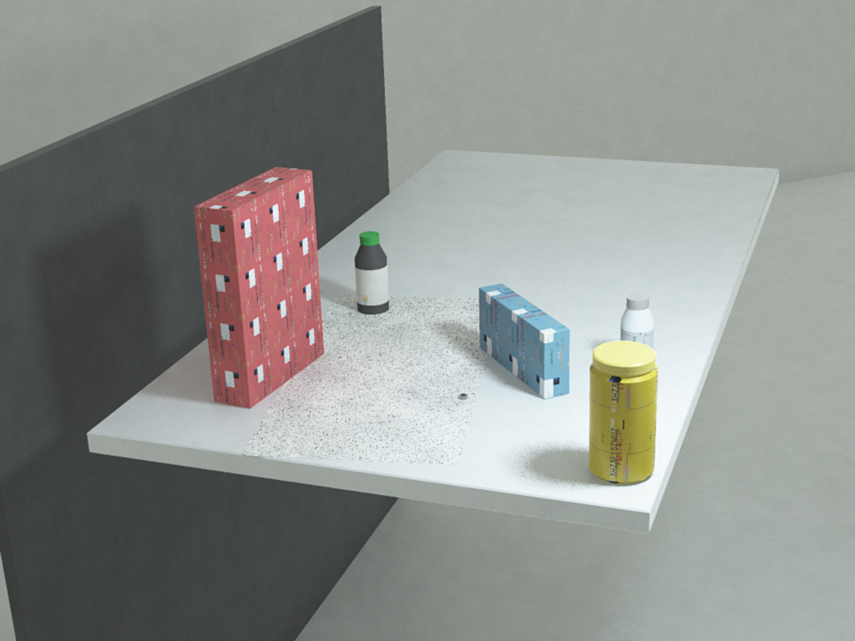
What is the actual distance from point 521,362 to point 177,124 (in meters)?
0.713

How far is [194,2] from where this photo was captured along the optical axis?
171.95 inches

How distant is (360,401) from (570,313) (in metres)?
0.418

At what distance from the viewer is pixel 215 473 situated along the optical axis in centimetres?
232.9

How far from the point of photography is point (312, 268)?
71.78 inches

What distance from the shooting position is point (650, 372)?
1470 mm

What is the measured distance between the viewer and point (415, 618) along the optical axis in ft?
9.183

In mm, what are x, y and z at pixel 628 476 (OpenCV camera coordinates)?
(227, 177, 1501)

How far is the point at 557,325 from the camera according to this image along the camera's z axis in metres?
1.712

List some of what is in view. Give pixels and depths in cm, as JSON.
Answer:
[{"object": "jar", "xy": [623, 411], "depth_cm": 147.1}, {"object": "box", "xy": [260, 284], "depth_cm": 170.6}]

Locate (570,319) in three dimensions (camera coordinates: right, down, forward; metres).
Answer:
(0.213, -0.002, 1.977)

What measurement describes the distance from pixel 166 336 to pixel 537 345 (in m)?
0.693

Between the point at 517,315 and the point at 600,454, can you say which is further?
the point at 517,315

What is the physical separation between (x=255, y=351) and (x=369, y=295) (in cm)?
32.8

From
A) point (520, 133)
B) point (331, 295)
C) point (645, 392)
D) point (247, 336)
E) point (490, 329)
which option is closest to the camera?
point (645, 392)

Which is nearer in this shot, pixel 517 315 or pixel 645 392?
pixel 645 392

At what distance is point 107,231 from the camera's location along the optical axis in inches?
76.11

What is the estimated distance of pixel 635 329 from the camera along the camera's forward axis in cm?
175.9
